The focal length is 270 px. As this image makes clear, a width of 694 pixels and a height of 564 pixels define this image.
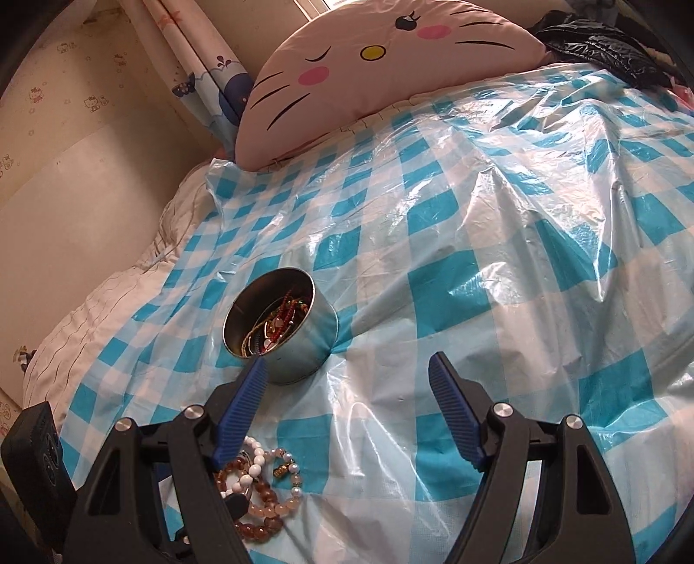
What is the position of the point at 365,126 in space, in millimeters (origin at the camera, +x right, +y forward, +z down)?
(49, 657, -468)

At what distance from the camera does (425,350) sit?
0.168m

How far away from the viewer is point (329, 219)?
363 mm

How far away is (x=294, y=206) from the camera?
1.635ft

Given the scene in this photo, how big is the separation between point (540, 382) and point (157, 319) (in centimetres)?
52.3

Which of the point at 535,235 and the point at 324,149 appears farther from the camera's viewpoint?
the point at 324,149

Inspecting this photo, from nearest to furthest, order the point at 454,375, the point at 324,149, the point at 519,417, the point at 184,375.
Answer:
the point at 519,417, the point at 454,375, the point at 184,375, the point at 324,149

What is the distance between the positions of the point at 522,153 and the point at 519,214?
0.575ft

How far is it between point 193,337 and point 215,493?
1.157ft

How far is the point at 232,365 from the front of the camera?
0.833 ft

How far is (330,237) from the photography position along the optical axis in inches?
12.71

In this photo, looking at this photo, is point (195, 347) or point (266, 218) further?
point (266, 218)

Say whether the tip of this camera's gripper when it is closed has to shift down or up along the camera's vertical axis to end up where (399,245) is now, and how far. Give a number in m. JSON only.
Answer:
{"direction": "up", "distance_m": 0.079}

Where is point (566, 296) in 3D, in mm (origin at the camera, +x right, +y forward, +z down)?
(133, 123, 4)

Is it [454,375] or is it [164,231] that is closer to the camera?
[454,375]

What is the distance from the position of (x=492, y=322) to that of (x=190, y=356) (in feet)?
1.153

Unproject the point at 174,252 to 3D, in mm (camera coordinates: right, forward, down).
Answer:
(-473, 608, -104)

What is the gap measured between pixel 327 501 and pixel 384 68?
34.34 inches

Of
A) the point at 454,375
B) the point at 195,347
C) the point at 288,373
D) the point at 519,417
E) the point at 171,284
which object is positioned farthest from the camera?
the point at 171,284

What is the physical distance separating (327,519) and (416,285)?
171 mm

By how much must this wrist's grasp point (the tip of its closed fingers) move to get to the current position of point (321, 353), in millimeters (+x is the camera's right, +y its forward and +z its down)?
(-23, 85, 15)

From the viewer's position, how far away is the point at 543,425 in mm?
64

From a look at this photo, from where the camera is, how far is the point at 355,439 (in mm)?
148

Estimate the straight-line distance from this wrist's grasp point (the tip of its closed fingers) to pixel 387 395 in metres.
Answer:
0.053

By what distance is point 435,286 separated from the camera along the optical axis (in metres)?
0.187

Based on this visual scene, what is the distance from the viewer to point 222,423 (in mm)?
69

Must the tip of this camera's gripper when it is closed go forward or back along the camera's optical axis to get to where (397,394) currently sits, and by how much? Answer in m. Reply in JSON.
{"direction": "forward", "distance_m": 0.032}
